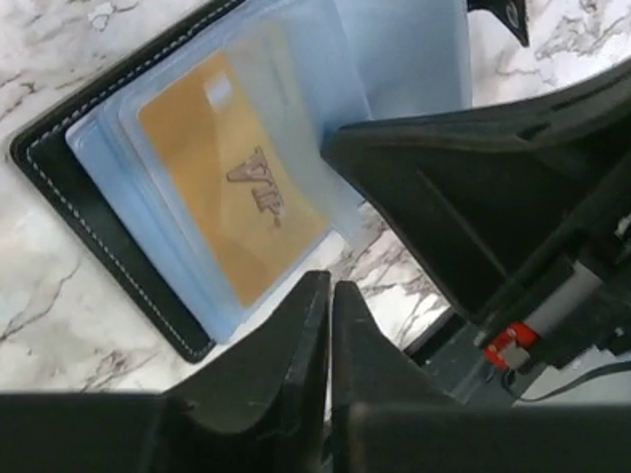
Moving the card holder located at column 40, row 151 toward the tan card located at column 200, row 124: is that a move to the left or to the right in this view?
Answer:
Right.
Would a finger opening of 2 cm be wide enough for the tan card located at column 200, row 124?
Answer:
Nope.
